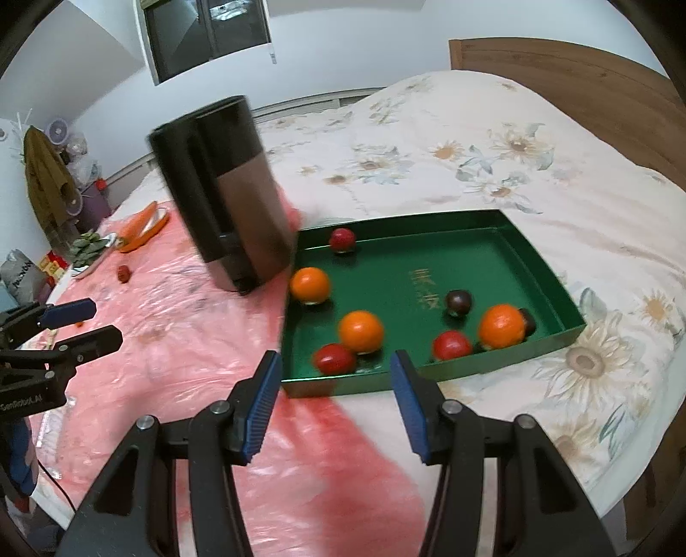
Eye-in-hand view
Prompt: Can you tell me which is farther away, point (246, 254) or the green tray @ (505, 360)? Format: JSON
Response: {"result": "point (246, 254)"}

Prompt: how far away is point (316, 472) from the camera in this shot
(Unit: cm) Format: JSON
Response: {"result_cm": 14.4}

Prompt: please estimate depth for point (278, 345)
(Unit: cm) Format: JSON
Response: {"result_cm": 22.3}

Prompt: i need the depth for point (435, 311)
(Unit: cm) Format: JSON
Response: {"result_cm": 25.6}

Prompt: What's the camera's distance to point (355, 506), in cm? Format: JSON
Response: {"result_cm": 11.9}

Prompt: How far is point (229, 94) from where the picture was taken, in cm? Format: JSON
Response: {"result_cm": 143.0}

